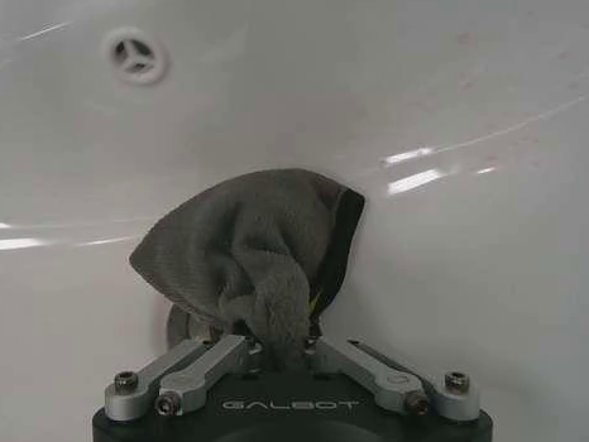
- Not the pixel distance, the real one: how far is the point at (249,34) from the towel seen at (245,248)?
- 9.0 cm
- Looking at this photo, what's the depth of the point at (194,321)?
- 24.9 cm
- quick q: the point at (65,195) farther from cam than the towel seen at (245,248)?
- Yes
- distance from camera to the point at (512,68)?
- 20.6 cm
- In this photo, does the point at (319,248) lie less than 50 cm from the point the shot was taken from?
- Yes
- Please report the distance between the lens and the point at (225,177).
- 25.8 cm
